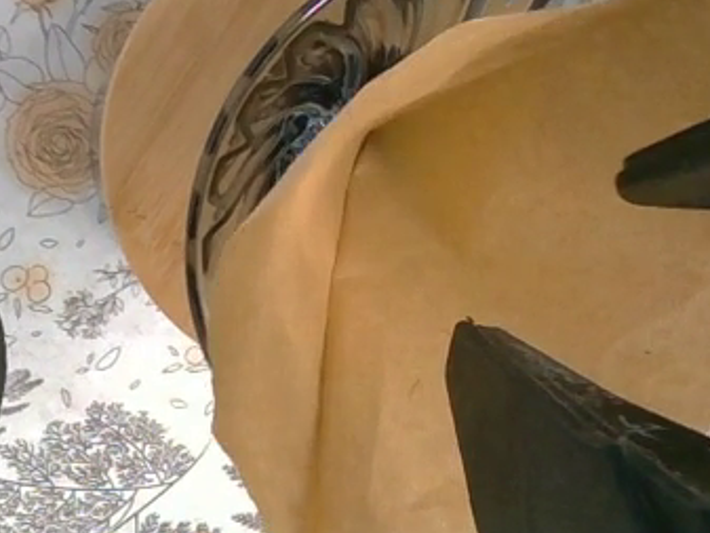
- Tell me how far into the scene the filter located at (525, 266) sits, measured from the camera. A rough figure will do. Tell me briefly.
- Depth: 179 mm.
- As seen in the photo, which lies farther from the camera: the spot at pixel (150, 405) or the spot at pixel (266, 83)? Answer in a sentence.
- The spot at pixel (150, 405) is more distant.
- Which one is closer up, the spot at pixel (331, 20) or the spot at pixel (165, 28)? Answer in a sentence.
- The spot at pixel (331, 20) is nearer the lens.
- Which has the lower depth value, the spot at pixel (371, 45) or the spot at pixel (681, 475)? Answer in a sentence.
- The spot at pixel (681, 475) is closest.
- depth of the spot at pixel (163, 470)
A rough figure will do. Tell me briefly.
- 341 mm, roughly.
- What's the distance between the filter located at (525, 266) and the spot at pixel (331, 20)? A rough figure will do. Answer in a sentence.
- It's about 61 mm.
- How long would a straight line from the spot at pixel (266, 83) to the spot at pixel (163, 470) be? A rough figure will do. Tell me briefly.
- Best guess: 225 mm.
